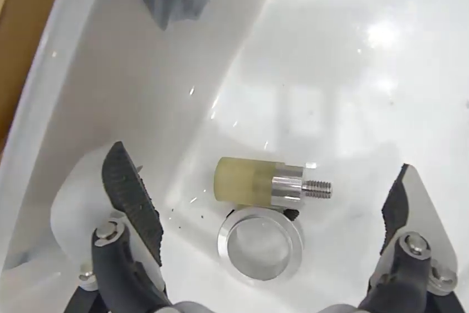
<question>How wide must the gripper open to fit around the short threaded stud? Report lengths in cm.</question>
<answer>2.7 cm wide.</answer>
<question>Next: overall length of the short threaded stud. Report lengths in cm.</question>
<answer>Probably 7.0 cm.</answer>
